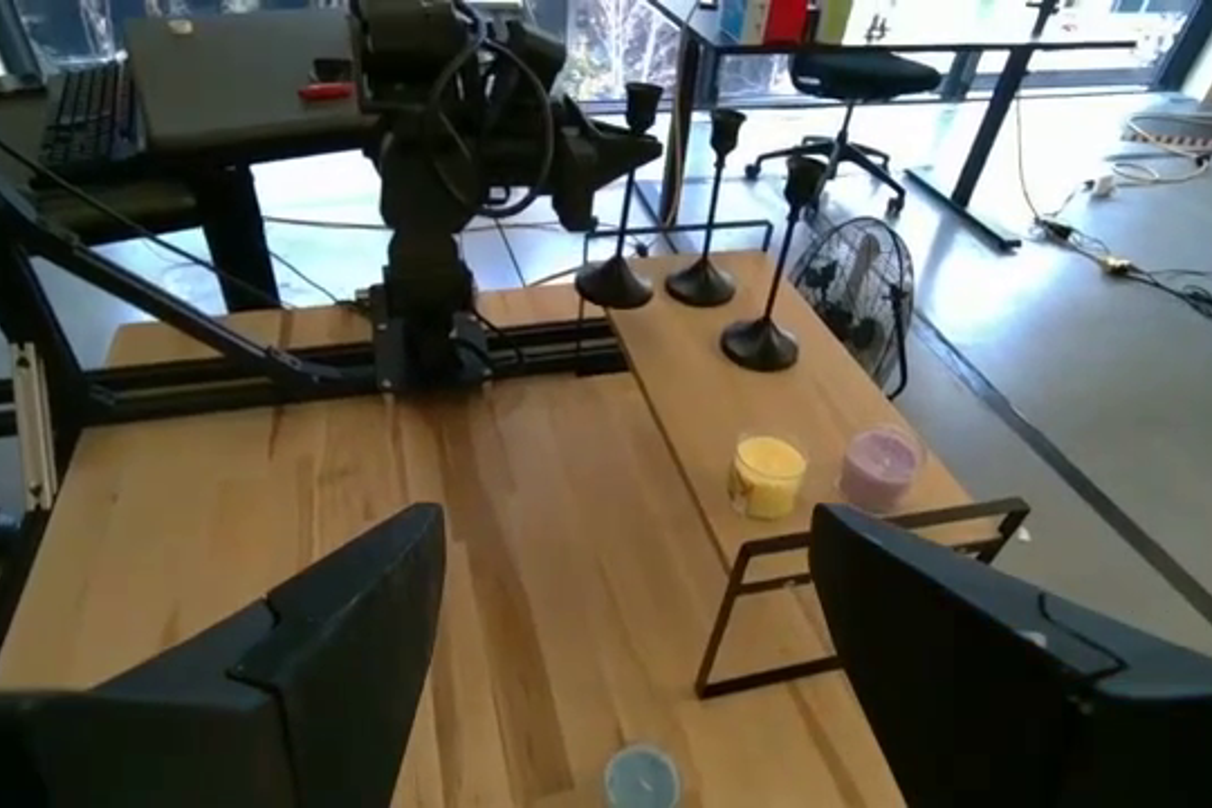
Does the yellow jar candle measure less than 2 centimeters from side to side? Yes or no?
no
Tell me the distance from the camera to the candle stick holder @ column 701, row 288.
70.3 centimeters
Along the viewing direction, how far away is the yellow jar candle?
48.7 centimeters
